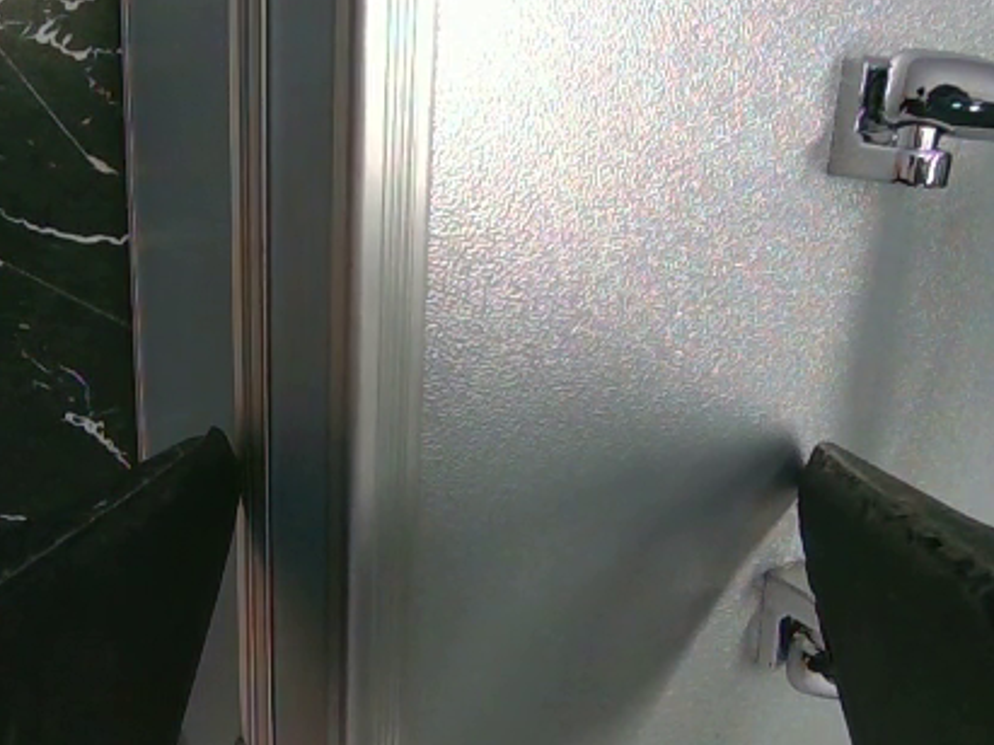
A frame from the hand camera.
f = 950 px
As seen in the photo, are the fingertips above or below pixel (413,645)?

Above.

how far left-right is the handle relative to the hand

Right 56 mm.

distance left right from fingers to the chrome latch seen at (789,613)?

Right 44 mm.

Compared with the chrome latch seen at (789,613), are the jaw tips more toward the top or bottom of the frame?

Top.

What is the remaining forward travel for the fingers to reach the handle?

30 mm.

